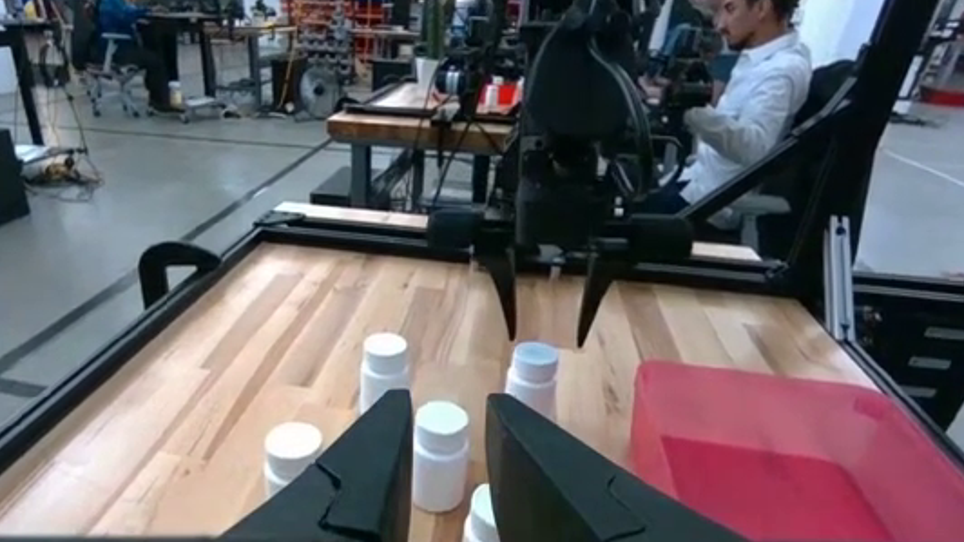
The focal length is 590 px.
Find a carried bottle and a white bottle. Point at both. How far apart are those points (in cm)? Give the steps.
Carried bottle: at (385, 372), depth ≈ 46.8 cm
White bottle: at (441, 417), depth ≈ 39.3 cm
Offset across the image ≈ 4.6 cm
Depth offset = 46.8 − 39.3 = 7.5 cm
Distance = √(offset across the image² + depth offset²) = √(4.6² + 7.5²) = 8.8 cm
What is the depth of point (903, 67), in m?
0.61
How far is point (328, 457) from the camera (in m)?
0.08
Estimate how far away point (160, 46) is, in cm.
480.1
